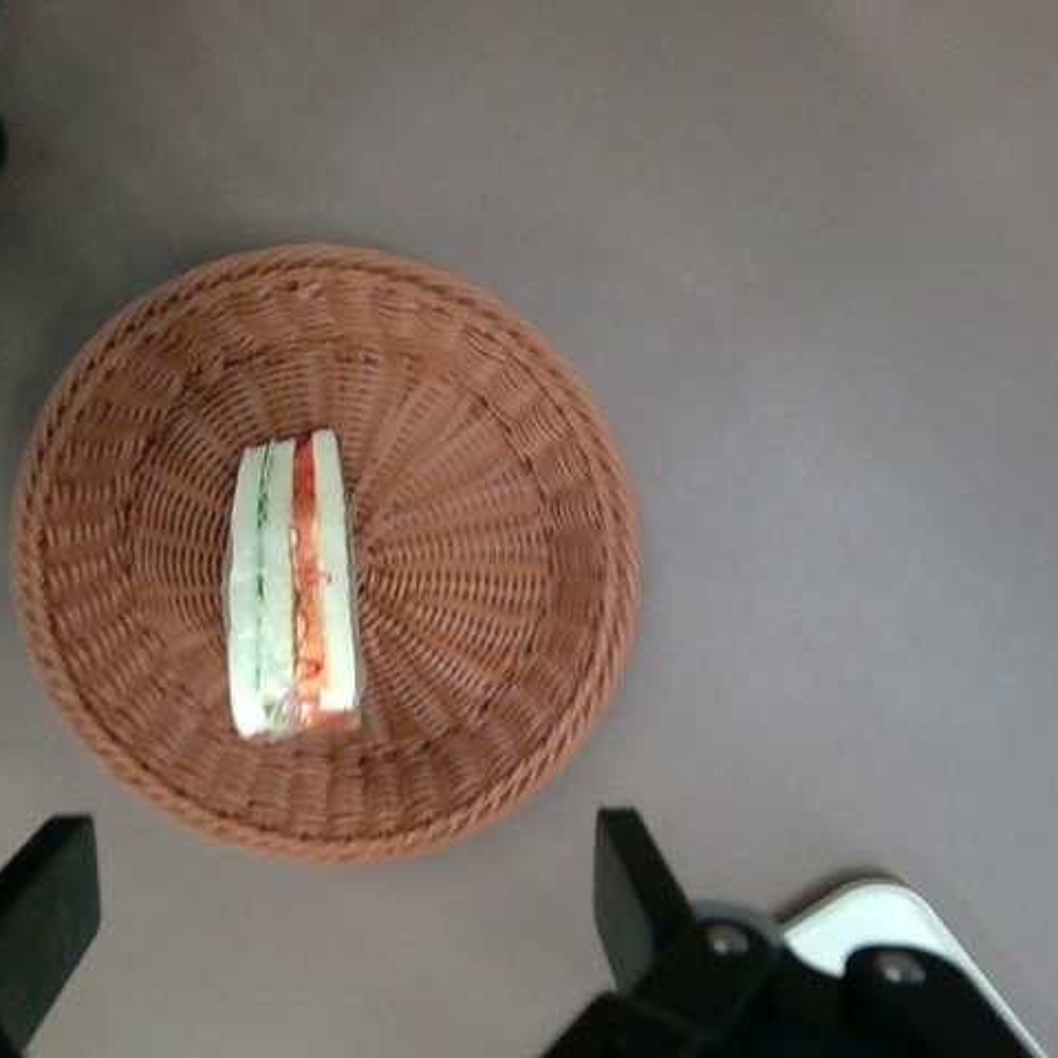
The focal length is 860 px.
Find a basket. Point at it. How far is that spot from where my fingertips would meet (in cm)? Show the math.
Where the fingertips would meet: at (392, 814), depth ≈ 16.3 cm
Basket: at (497, 549), depth ≈ 43.1 cm
Forward = object depth - fingertip depth = 43.1 - 16.3 = 26.8 cm
Right of the fingertips ≈ 3.3 cm
Down from the fingertips ≈ -4.7 cm
Distance = √(forward² + right² + down²) = √(26.8² + 3.3² + (-4.7)²) = 27.4 cm
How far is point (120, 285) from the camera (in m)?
0.428
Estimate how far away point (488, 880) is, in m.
0.479
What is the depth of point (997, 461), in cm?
42.6
